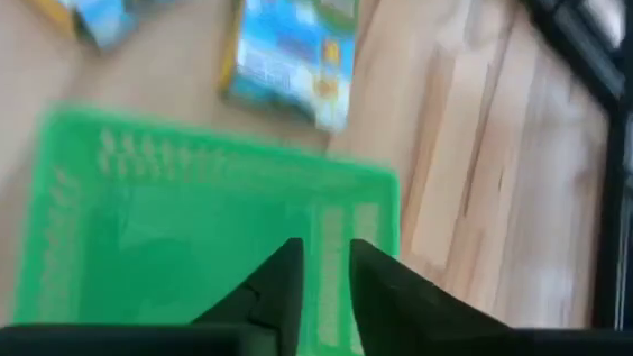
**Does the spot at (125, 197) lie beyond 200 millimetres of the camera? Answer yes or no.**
No

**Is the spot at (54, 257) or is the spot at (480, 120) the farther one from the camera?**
spot at (480, 120)

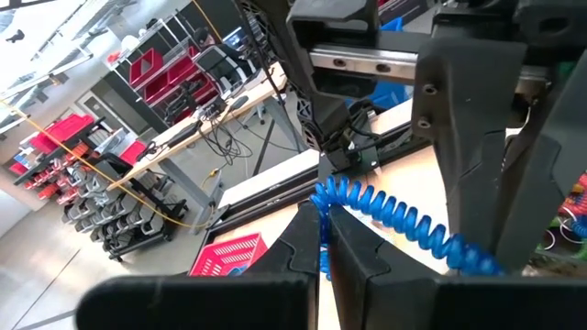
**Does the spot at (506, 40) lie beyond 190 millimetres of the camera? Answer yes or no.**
No

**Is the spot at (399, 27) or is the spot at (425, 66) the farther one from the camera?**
spot at (399, 27)

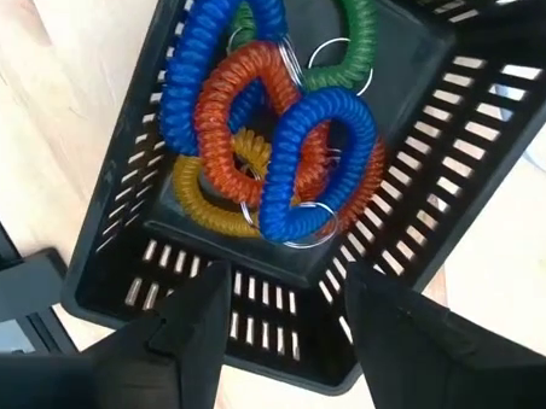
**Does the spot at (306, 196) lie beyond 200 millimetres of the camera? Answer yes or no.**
No

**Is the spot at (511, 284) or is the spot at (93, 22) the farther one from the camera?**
spot at (511, 284)

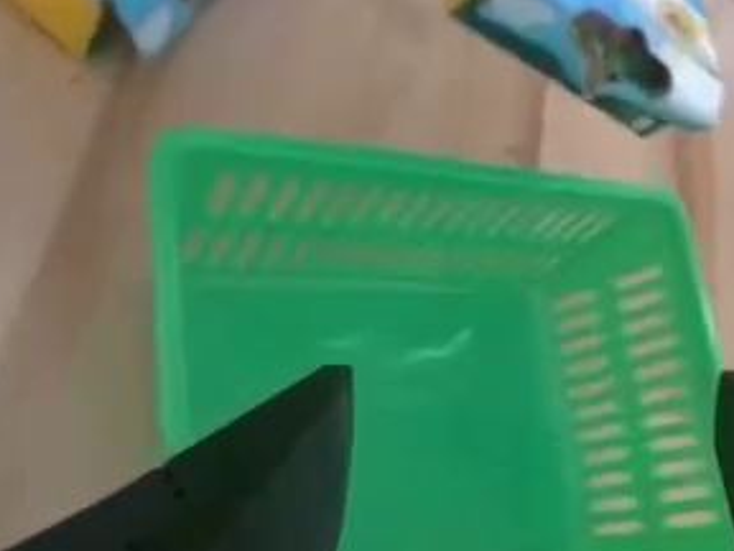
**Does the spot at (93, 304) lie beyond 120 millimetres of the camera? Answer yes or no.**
Yes

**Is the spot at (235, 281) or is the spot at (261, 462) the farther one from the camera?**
spot at (235, 281)

